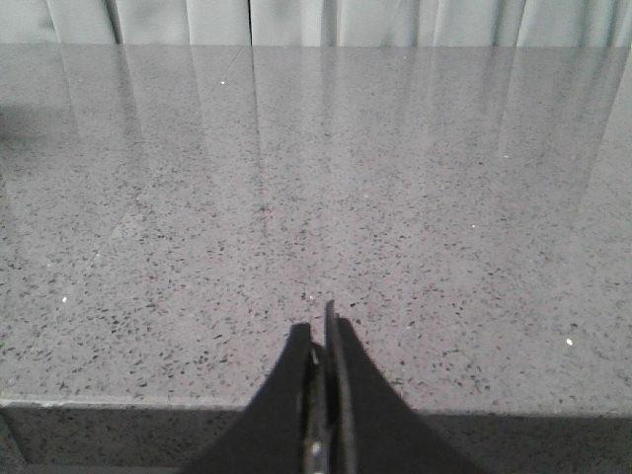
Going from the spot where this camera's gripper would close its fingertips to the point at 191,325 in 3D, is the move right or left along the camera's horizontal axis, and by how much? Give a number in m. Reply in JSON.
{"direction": "left", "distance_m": 0.057}

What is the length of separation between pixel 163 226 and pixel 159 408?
13.0 cm

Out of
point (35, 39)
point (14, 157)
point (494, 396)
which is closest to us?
point (494, 396)

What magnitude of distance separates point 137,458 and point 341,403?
146mm

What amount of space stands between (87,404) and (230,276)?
8.7cm

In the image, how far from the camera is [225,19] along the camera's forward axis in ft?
2.320

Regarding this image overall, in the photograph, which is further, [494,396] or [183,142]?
[183,142]

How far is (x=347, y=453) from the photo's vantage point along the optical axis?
0.066 meters

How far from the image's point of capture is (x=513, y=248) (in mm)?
268

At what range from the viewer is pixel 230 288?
0.777 ft

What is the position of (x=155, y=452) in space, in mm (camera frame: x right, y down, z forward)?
(-61, 88, 190)

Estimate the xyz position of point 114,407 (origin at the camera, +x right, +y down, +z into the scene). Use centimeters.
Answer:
(-7.3, 6.7, 18.0)

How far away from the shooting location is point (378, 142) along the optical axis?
0.399 m

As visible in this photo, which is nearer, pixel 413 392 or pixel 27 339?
pixel 413 392

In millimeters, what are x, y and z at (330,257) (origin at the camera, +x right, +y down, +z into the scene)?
(9, 17, 260)

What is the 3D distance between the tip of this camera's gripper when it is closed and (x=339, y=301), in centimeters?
11.3

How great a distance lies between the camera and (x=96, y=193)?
32.2cm

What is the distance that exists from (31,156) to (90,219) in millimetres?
123

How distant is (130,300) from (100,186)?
13.2cm

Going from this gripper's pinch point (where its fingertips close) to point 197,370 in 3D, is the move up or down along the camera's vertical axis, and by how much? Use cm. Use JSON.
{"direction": "down", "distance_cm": 2.6}

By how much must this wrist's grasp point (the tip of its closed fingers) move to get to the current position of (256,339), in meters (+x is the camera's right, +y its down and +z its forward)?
(-0.027, 0.017, 0.092)

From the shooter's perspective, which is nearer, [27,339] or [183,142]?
[27,339]

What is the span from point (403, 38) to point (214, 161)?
467 mm

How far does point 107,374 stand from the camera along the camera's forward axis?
192 millimetres

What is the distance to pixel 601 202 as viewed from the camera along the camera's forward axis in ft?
1.025

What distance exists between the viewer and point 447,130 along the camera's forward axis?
1.386 ft

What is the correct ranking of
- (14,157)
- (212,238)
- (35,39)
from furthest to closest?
(35,39)
(14,157)
(212,238)
